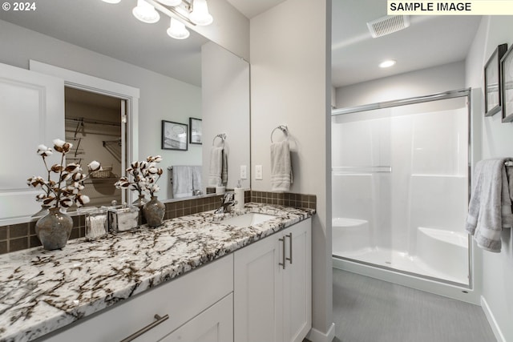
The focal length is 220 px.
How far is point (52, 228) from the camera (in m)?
0.825
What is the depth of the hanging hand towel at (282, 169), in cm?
164.5
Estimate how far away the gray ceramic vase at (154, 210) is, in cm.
116.7
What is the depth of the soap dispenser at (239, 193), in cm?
164.0
